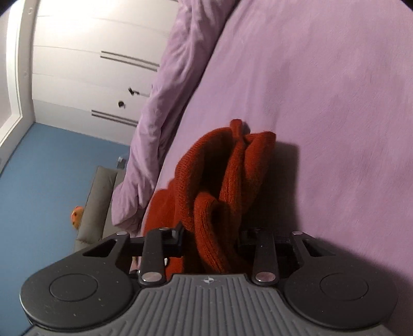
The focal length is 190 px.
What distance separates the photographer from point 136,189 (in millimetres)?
1087

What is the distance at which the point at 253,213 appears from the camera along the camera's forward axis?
0.514ft

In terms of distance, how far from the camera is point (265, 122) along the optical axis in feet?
0.60

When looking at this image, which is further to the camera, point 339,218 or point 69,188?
point 69,188

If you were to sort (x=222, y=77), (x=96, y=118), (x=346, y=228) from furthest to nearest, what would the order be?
(x=96, y=118)
(x=222, y=77)
(x=346, y=228)

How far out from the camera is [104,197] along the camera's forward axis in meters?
1.69

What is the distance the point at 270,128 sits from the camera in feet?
0.56

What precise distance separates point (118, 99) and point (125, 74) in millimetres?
341

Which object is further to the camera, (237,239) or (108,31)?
(108,31)

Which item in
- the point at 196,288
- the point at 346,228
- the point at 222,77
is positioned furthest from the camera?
the point at 222,77

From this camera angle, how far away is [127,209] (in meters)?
1.15

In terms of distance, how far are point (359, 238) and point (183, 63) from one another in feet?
2.23

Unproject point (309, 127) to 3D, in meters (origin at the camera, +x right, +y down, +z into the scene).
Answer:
(0.074, -0.035, 0.127)

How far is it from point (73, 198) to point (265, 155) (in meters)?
2.26

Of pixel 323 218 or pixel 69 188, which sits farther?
pixel 69 188

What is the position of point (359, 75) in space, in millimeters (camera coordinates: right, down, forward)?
(98, -66, 84)

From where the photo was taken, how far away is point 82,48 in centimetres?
139.8

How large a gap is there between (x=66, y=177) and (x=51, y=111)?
106.1 cm

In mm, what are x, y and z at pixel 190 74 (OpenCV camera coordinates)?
(-66, -345, 595)

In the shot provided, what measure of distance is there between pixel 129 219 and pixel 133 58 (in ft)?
5.28

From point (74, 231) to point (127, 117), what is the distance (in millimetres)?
1495

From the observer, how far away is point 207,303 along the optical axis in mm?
45

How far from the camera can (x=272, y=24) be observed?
19.8 centimetres
